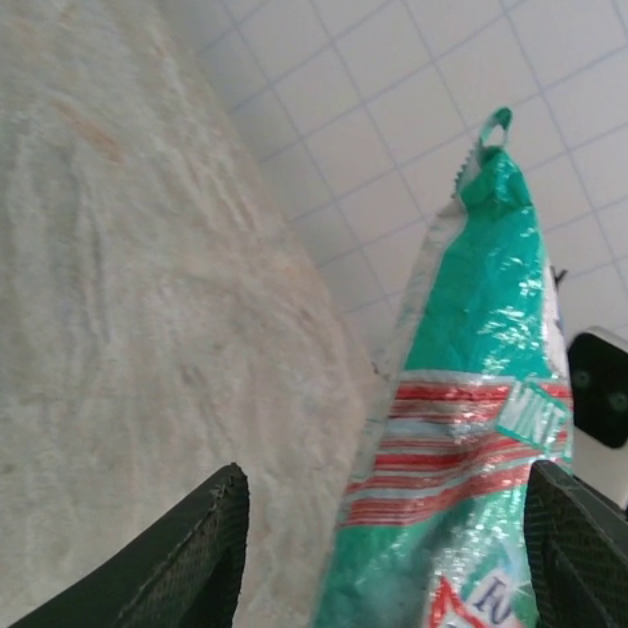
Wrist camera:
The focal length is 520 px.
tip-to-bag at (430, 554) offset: Right: 0.8 centimeters, down: 0.9 centimeters, back: 0.6 centimeters
